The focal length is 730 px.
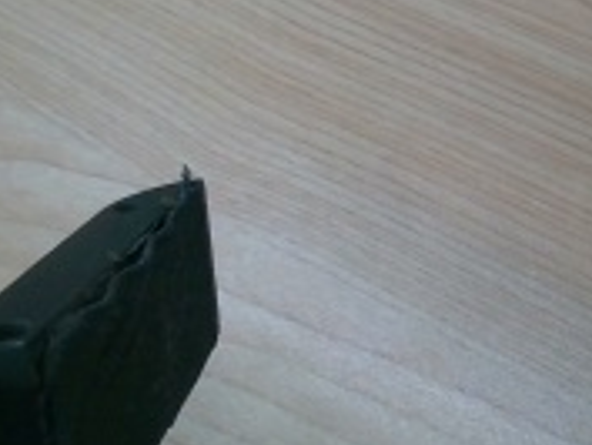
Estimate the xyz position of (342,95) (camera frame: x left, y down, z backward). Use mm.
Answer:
(-11, -28, -163)

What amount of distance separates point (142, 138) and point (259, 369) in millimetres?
60

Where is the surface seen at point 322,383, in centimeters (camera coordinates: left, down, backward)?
(-0.5, 2.9, -13.6)

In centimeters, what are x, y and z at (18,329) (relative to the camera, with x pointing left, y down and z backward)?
(2.3, 0.9, -6.8)

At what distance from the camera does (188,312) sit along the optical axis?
0.302 feet

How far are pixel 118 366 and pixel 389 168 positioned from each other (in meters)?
0.088

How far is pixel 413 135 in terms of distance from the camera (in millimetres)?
155

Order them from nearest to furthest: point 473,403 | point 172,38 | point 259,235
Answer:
point 473,403, point 259,235, point 172,38

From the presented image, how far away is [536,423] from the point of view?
0.124m

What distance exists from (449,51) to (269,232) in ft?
0.190

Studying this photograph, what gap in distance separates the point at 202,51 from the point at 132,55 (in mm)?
17

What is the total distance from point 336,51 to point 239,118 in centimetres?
2.7

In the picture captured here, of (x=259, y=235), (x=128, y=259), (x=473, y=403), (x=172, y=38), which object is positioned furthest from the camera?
(x=172, y=38)

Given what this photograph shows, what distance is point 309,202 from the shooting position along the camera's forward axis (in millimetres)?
153

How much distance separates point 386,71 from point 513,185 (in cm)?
4.1

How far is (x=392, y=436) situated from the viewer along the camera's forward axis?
12.9 centimetres

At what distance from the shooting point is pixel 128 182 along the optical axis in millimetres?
165

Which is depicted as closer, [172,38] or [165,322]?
[165,322]

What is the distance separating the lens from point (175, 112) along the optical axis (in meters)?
0.171

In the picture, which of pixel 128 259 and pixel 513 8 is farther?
pixel 513 8

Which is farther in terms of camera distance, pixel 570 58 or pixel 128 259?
pixel 570 58

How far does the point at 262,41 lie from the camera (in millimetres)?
175

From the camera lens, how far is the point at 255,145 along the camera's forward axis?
16.2 cm
